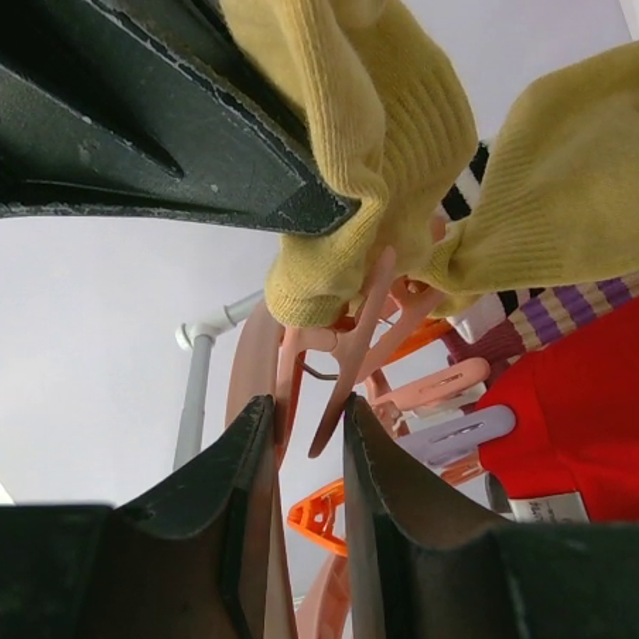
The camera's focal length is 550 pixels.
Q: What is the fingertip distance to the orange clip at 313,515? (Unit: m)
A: The gap is 0.14 m.
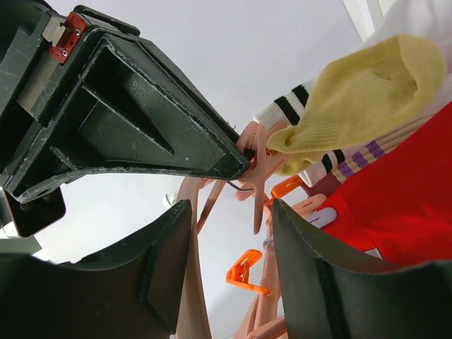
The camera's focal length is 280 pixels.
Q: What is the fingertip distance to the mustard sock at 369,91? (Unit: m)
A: The gap is 0.11 m.
